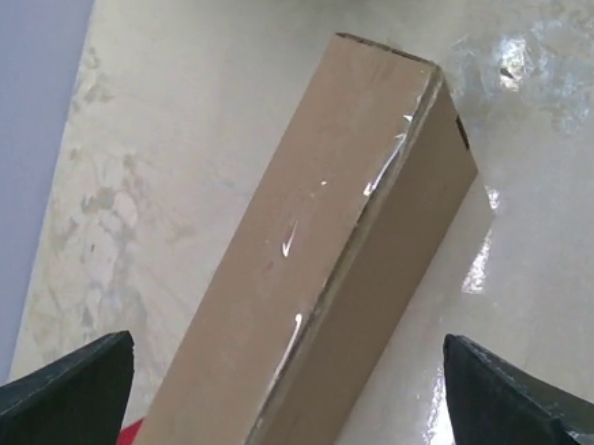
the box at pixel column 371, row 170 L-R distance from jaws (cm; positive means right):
3.5
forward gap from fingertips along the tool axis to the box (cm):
11.8
